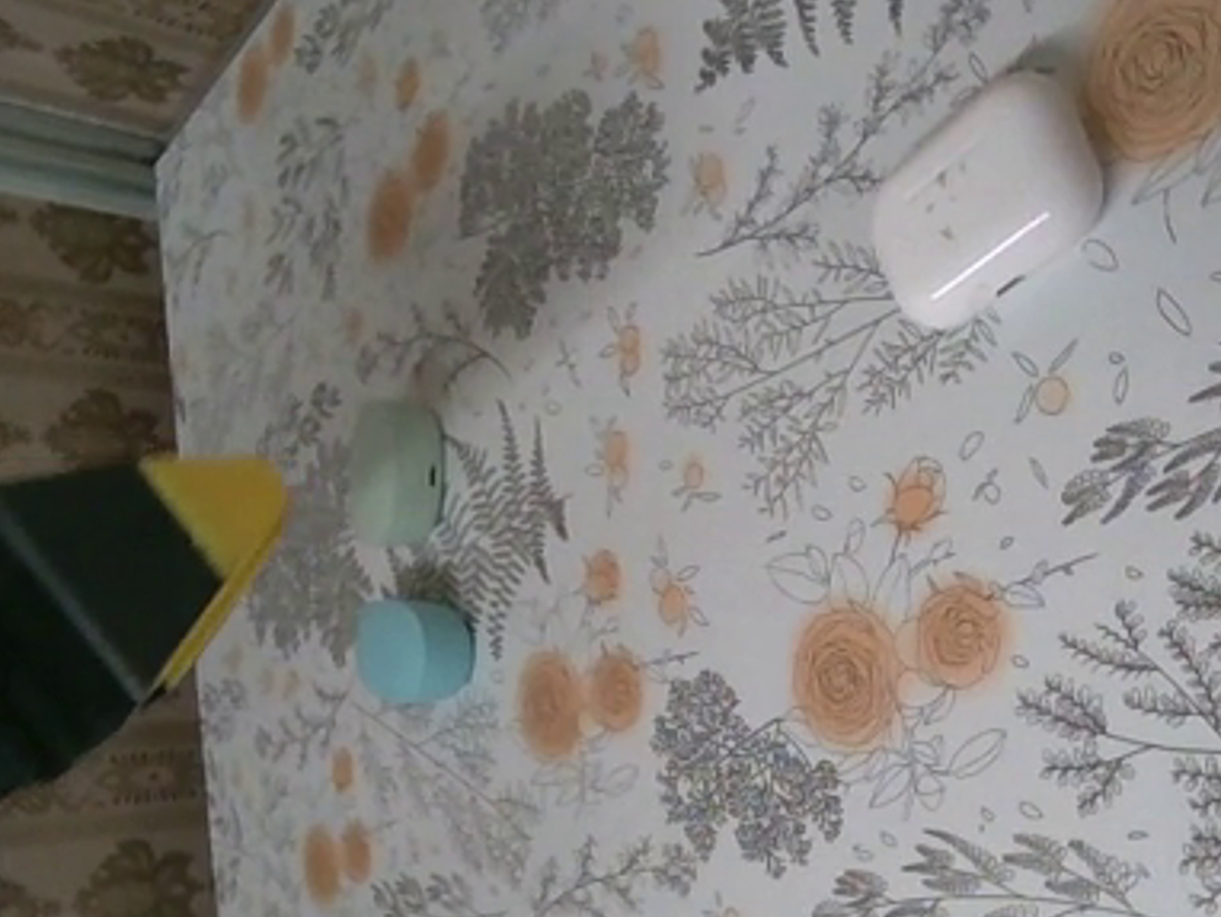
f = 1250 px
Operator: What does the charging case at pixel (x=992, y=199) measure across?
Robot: 5.7 centimeters.
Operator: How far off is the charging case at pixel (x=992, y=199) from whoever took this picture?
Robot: 28.9 centimeters.
